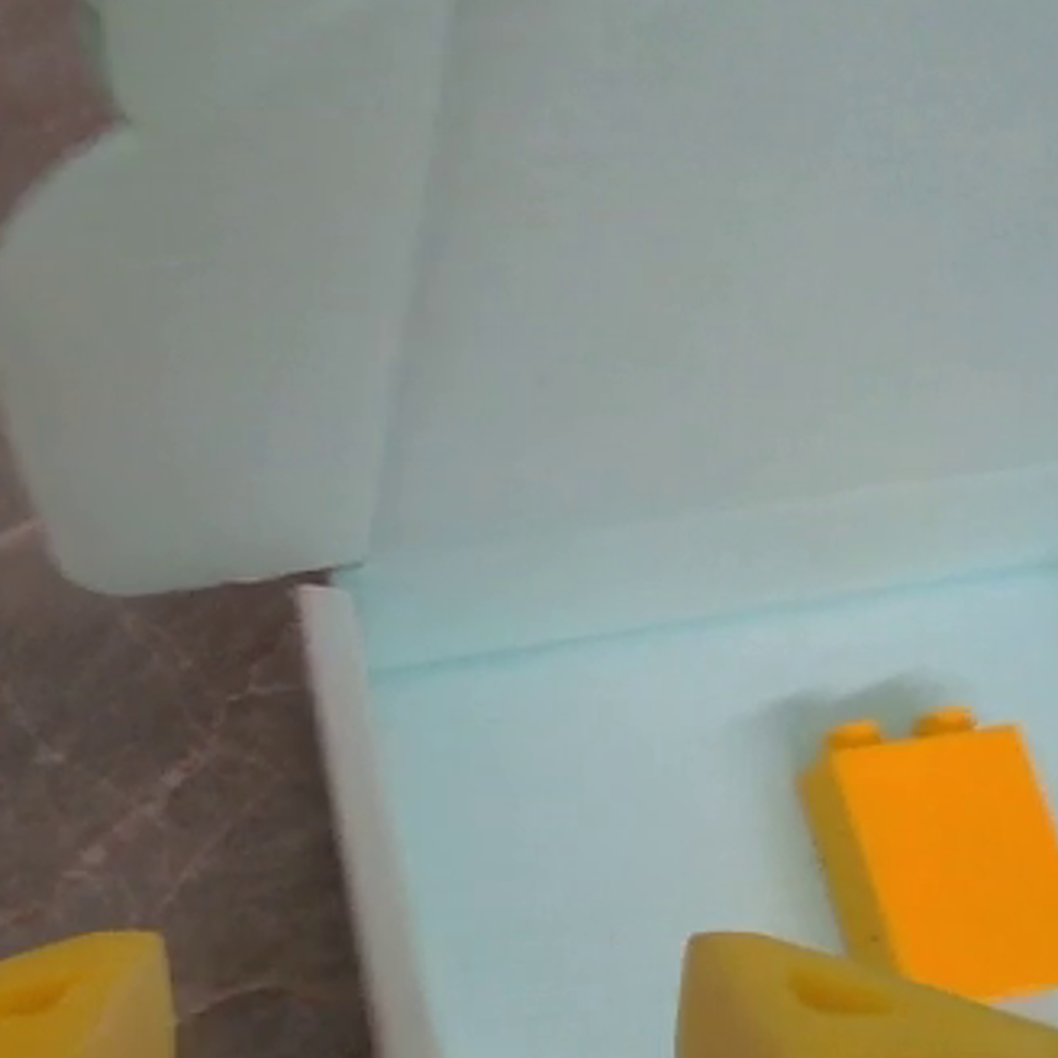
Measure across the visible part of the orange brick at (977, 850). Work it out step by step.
Actual size ≈ 3.6 cm
Edges: (835, 901), (1057, 823)
Size in pixels = √((1057 − 835)² + (901 − 823)²) = 235 px
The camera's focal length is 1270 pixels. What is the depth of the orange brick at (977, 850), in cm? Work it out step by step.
Distance = focal length × actual size ÷ size in pixels = 1270 × 3.6 ÷ 235 = 19.5 cm
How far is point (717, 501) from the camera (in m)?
0.16
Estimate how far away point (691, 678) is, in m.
0.21
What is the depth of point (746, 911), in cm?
19.7
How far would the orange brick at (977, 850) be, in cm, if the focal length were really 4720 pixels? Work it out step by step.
Distance = focal length × actual size ÷ size in pixels = 4720 × 3.6 ÷ 235 = 72.3 cm
